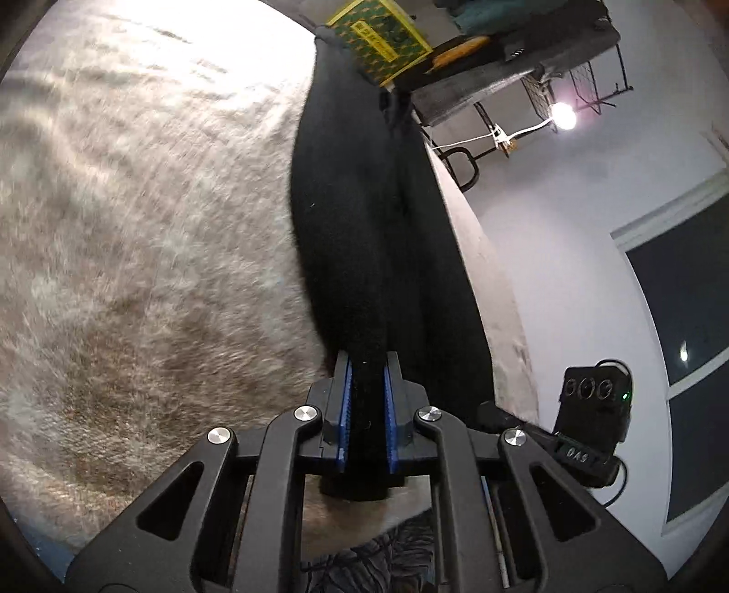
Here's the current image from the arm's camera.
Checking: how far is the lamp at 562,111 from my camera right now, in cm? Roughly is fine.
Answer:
72 cm
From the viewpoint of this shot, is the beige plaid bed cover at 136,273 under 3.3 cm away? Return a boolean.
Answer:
False
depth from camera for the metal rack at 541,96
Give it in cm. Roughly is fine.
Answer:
82 cm
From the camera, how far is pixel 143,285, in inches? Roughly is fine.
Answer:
3 in
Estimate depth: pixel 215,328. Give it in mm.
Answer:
104 mm
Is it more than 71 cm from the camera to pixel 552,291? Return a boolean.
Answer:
True
